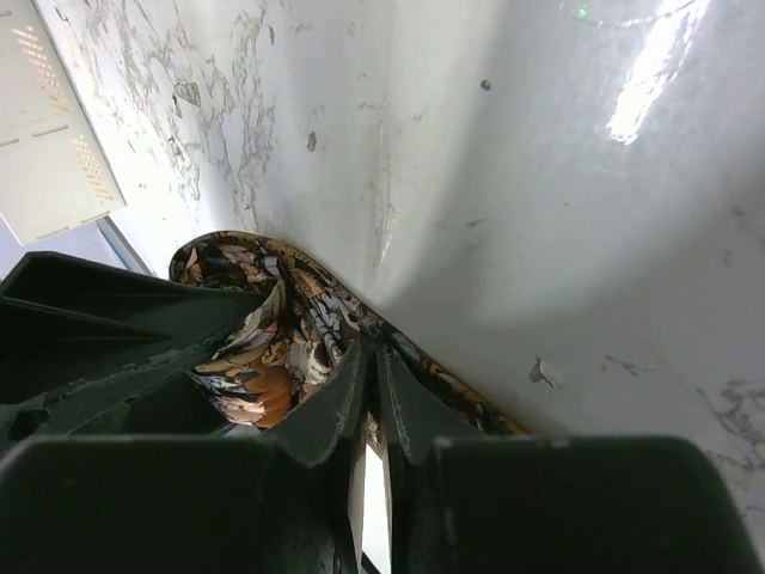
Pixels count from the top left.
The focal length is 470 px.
Which way is the cat-print fabric necktie at (288, 346), left or right of the gripper jaws?
Answer:
Left.
Tell me the along-axis distance from the gripper's tips to the cat-print fabric necktie at (288, 346).
Answer:
0.018 metres.
